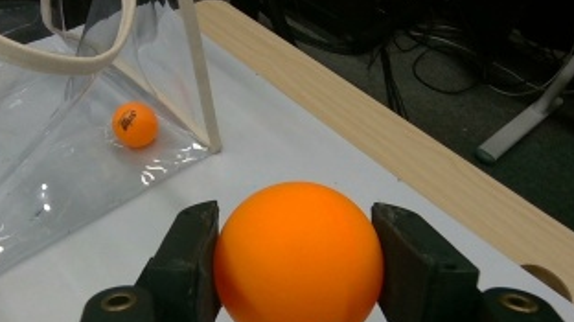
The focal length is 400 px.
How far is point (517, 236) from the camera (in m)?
0.36
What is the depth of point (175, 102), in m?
0.39
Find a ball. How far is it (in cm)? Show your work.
Pixel: (135, 118)
Endpoints: (135, 102), (135, 148)
Size in the image = 148 - 102 = 46 px
Real size: about 4.0 cm
Distance = focal length * real size / size in the image = 400 * 4.0 / 46 = 34.8 cm
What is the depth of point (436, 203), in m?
0.38
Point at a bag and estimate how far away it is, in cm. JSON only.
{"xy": [4, 166], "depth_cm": 35.0}
